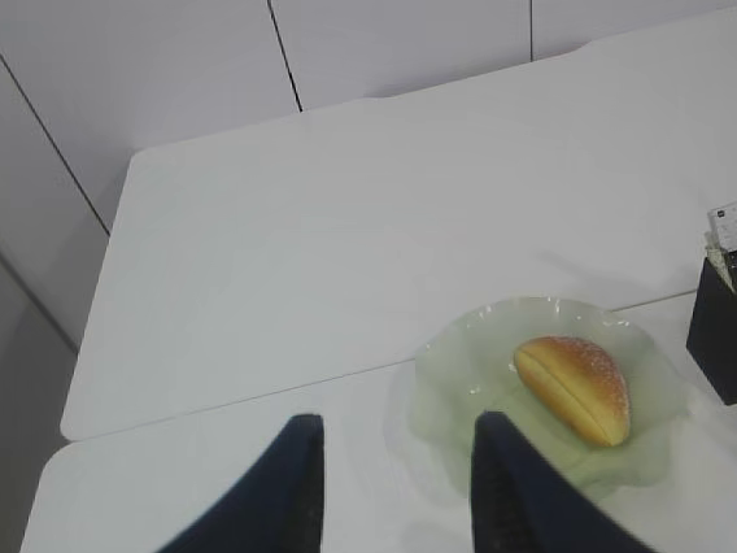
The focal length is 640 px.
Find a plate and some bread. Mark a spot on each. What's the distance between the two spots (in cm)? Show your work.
Plate: pixel (466, 373), depth ≈ 58.5 cm
Bread: pixel (570, 373), depth ≈ 51.9 cm
Offset across the image ≈ 7.6 cm
Depth offset = 58.5 - 51.9 = 6.6 cm
Total distance = √(offset across the image² + depth offset²) = √(7.6² + 6.6²) = 10.1 cm
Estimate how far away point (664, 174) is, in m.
0.78
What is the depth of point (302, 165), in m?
0.95
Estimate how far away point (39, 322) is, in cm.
127.5
